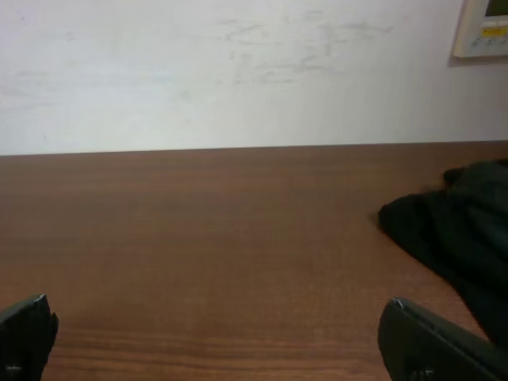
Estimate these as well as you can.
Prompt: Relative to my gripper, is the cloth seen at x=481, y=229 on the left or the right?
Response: right

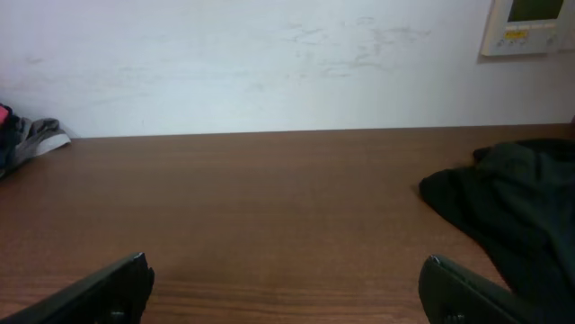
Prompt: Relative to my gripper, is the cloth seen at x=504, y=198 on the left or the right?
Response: right

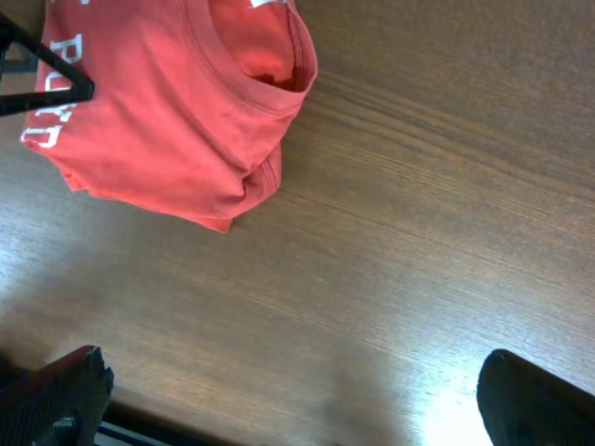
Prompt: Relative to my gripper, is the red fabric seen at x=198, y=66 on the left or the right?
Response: left

